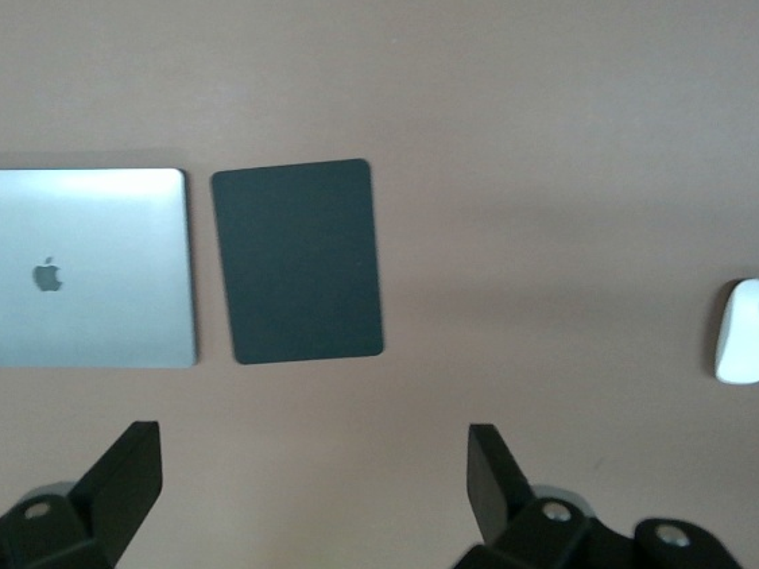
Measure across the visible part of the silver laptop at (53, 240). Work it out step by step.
True size ≈ 21.3 cm
Edge pixels: (53, 170), (53, 366)
Size in the image = 366 - 170 = 196 px
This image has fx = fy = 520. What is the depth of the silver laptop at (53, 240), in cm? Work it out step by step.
Depth = focal length * true size / size in the image = 520 * 21.3 / 196 = 56.5 cm
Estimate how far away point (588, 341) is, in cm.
55.6
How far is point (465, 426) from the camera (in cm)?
57.6
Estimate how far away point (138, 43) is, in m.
0.509
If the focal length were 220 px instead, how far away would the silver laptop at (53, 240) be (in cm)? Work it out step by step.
Depth = focal length * true size / size in the image = 220 * 21.3 / 196 = 23.9 cm
